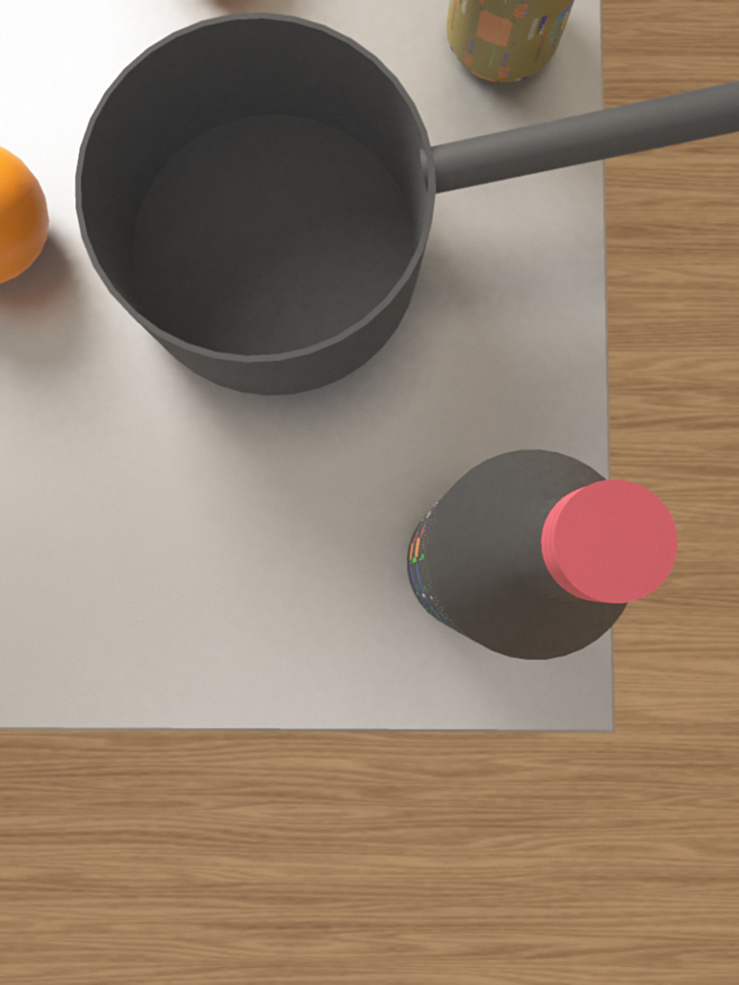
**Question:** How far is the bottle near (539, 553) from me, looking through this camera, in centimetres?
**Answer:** around 25.9 cm

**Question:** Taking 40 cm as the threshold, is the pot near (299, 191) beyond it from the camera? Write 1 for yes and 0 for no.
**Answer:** 1

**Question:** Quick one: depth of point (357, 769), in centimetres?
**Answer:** around 111.9 cm

